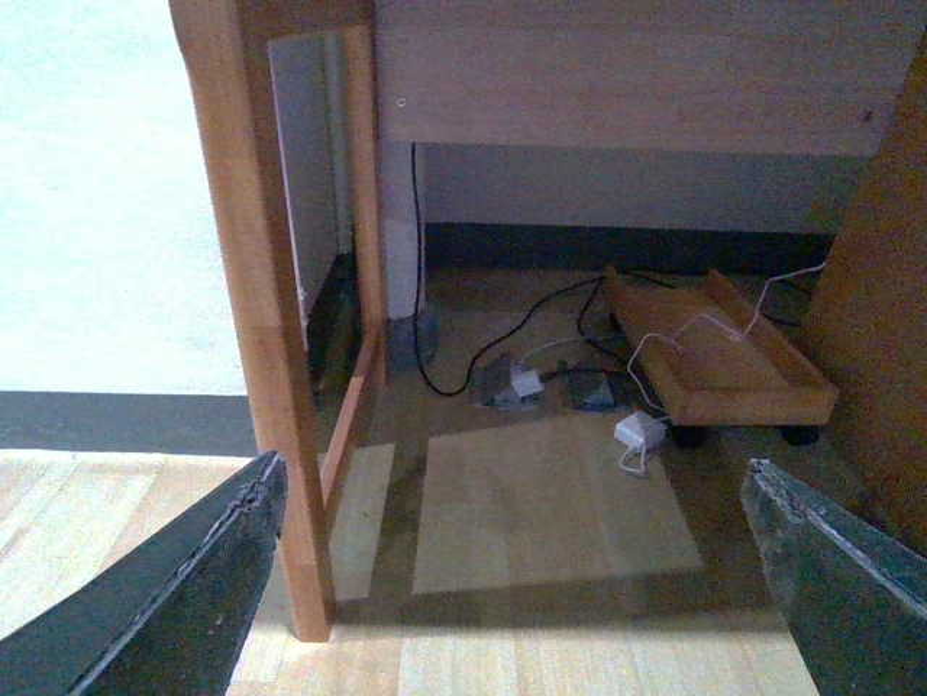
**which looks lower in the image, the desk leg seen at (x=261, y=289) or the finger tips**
the finger tips

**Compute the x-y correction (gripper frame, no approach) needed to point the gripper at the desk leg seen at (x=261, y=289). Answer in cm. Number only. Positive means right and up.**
-15.0, -9.3

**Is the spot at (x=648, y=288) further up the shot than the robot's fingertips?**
yes

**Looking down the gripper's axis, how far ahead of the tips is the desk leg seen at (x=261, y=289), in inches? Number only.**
11.7

